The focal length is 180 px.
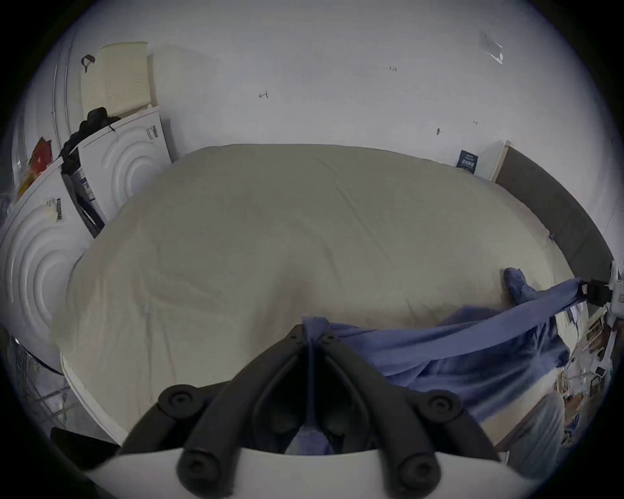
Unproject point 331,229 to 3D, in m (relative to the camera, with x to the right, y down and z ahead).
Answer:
(0.034, -0.039, 0.346)

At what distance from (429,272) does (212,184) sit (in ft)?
1.984

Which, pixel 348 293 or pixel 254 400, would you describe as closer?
pixel 254 400

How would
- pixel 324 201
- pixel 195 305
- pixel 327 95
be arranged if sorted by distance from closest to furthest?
1. pixel 195 305
2. pixel 324 201
3. pixel 327 95

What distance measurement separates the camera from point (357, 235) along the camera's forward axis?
0.337m

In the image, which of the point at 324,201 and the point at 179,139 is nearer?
the point at 324,201

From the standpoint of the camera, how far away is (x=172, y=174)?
59.0 centimetres

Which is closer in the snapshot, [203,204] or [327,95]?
[203,204]

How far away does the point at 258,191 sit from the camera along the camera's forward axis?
1.467 ft

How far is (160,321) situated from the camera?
0.204 metres

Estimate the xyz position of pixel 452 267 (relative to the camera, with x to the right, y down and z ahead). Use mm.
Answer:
(269, 32, 289)

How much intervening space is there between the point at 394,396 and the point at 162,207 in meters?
0.625

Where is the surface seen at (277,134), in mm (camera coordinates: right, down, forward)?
(-188, -618, 851)

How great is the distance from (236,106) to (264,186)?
692mm

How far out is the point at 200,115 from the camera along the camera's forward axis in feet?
2.376

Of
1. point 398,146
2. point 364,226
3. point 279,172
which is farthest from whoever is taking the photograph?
point 398,146

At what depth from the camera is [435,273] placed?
27.9cm

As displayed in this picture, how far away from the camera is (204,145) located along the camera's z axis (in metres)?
0.861

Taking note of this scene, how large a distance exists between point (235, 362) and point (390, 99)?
1.139 m

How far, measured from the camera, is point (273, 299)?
9.70 inches

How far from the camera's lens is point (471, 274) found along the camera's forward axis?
10.90 inches

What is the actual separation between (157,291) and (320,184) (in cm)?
45.4

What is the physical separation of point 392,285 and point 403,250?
0.086 meters
